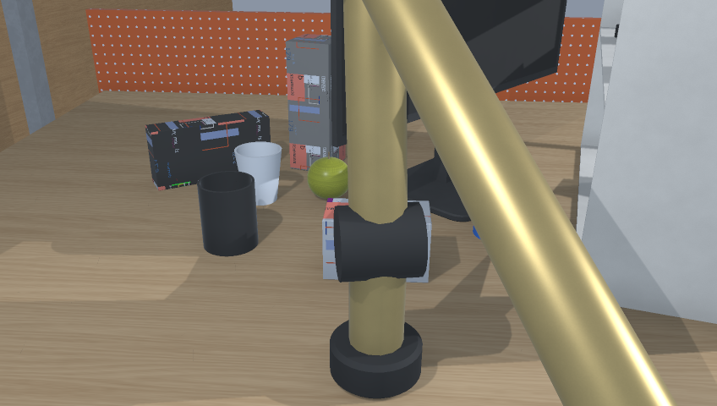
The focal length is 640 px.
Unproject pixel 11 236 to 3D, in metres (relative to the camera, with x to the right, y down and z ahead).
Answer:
(-0.436, 0.042, 0.799)

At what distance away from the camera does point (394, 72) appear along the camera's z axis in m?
0.471

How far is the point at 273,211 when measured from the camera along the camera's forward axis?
2.864ft

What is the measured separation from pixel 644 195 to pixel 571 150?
51.1 centimetres

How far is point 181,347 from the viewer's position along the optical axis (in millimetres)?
599

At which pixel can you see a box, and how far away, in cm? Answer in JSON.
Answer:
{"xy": [200, 145], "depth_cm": 93.6}

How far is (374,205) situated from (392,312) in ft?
0.315

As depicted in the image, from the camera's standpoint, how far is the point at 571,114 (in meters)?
1.306

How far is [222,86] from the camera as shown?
4.675ft

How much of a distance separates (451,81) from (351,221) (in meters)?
0.153

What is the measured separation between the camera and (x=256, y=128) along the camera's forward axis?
0.969m

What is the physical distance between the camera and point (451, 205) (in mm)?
872

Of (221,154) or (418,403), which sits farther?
(221,154)

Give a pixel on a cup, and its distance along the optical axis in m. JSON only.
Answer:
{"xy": [261, 168], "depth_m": 0.858}

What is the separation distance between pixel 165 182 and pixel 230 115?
141 millimetres

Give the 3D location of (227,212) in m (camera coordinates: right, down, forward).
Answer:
(-0.151, 0.011, 0.733)

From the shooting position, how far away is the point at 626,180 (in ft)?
2.013

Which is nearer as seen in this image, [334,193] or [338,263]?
[338,263]

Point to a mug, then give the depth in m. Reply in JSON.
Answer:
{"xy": [228, 212], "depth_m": 0.734}

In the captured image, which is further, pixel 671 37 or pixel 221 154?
pixel 221 154
